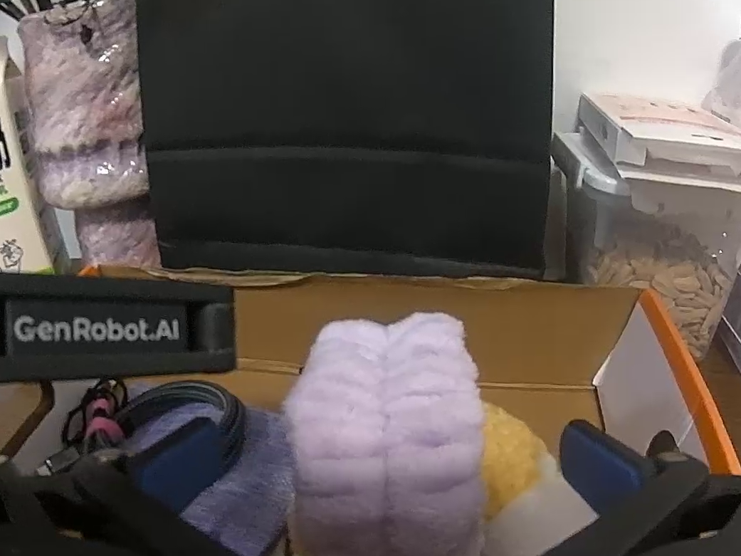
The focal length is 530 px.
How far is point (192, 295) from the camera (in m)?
0.104
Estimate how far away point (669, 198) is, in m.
0.241
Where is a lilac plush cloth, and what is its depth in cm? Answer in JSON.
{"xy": [384, 413], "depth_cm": 15.2}
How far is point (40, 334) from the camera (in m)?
0.078
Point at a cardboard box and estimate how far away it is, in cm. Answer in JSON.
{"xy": [558, 352], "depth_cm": 27.9}
